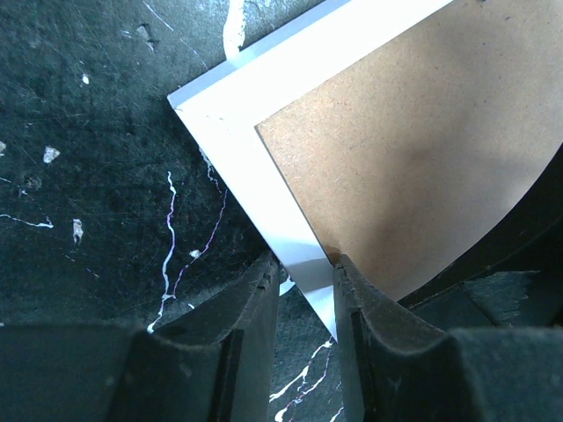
| distance camera to the spot at x=221, y=65 | 11.0 centimeters. |
| the spot at x=339, y=88-the spot at x=412, y=255 closer to camera | The spot at x=339, y=88. |
| the spot at x=90, y=58 depth (from camera) | 9.9 centimeters. |
| measured depth of the spot at x=302, y=47 | 10.9 centimeters. |
